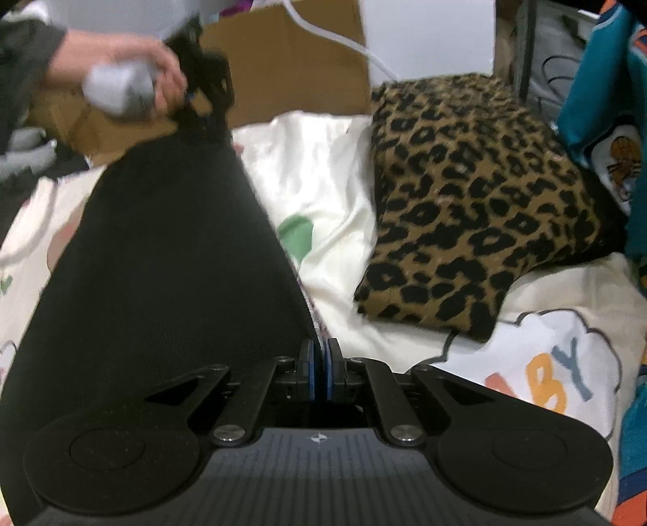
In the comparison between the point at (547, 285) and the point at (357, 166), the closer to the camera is the point at (547, 285).
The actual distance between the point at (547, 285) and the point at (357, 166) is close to 219 mm.
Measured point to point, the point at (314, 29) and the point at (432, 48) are 177 mm apart.
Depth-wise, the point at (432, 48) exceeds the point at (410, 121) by 94 mm.
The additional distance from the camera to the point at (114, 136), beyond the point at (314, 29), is 267 mm.
